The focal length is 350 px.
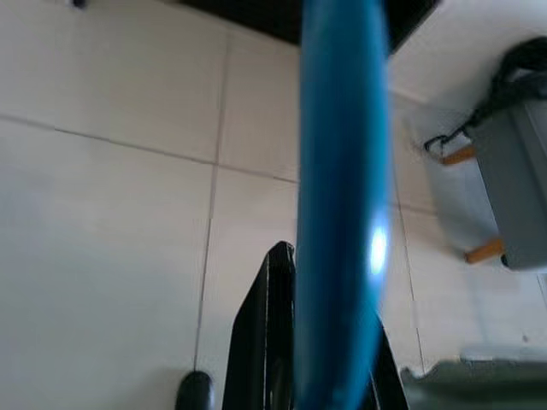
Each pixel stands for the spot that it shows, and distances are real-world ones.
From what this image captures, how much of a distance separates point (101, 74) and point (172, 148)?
0.25m

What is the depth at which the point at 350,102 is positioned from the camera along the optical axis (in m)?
0.05

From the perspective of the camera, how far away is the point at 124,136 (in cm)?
81.2

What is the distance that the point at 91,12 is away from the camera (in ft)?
2.88

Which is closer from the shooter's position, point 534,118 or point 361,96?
point 361,96

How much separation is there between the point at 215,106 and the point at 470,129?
77.7cm

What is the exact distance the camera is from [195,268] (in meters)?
0.75

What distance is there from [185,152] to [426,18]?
71.9cm

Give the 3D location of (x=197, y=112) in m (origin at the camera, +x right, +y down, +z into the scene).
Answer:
(-0.203, -0.237, 0.899)

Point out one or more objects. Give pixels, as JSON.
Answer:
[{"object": "blue hanger", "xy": [337, 206]}]

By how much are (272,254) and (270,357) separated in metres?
0.03

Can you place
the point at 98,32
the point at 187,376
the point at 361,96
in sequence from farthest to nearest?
the point at 98,32, the point at 187,376, the point at 361,96

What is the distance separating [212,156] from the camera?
2.859 feet

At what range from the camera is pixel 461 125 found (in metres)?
1.04

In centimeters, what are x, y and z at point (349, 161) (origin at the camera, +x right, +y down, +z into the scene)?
(1.0, -0.6, 5.0)

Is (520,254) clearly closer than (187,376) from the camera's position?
No

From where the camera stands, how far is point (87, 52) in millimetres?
844

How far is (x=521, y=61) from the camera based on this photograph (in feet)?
3.13
